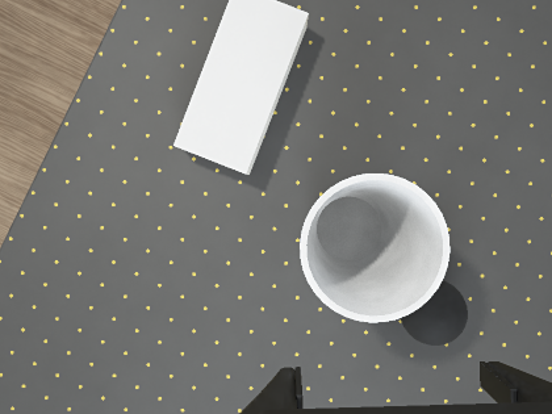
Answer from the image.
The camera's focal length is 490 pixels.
<question>How far off is the ball at [438, 317] from the block at [242, 79]?
a: 275 mm
b: 177 mm</question>
<answer>b</answer>
<question>What distance separates the block at [242, 79] from the camera?
a: 479 mm
b: 795 mm
c: 1319 mm
d: 288 mm</question>
<answer>d</answer>
<question>Range to point [360, 58]?
a: 180 mm
b: 311 mm</question>
<answer>b</answer>
<question>distance camera the ball at [438, 317]
a: 507 mm
b: 153 mm
c: 278 mm</question>
<answer>c</answer>
<question>what is distance of point [362, 75] to the camera
a: 798 mm
b: 312 mm
c: 499 mm</question>
<answer>b</answer>
<question>What's the z-distance of the cup at [375, 247] from the camera?
a: 171 mm
b: 570 mm
c: 312 mm</question>
<answer>c</answer>
<question>Is it point [318, 179] or point [330, 292] that's farther from the camera?
a: point [318, 179]
b: point [330, 292]</question>
<answer>a</answer>
